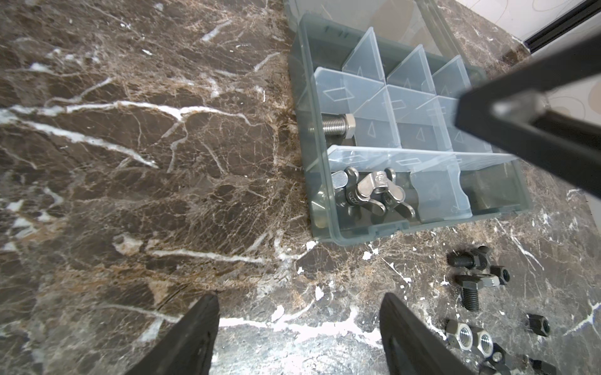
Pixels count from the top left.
The distance between the lens and point (471,251) is 10.4 inches.
Measured from the camera, point (215,316) is 3.7 inches away.
The camera's distance to point (268,334) is greater than its distance to point (527,138) by 3.4 inches.
Point (111,194) is at a depth of 5.8 inches.
In this image, the depth of point (407,342) is roughly 2.8 inches.
As the crow flies, point (268,334) to point (407,342) is 4.9 inches.
In camera coordinates, point (538,26) has a depth of 21.9 inches.
